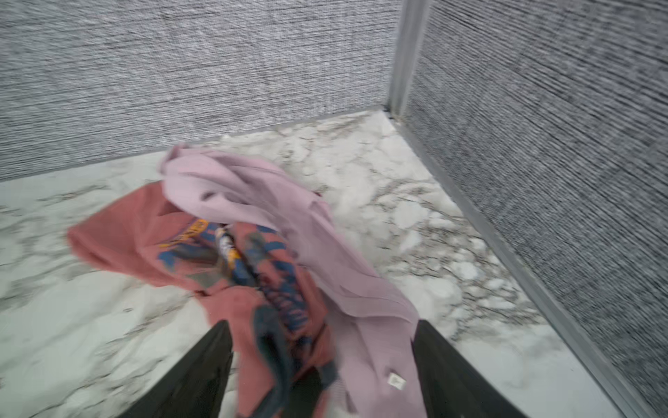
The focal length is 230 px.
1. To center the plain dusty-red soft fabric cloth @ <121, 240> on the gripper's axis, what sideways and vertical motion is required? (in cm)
23.2 cm to the left / 7.2 cm down
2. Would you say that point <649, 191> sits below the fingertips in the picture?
no
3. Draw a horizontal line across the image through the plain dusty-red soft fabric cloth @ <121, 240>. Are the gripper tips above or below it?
below
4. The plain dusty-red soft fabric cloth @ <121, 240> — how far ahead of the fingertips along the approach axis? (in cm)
16.4 cm
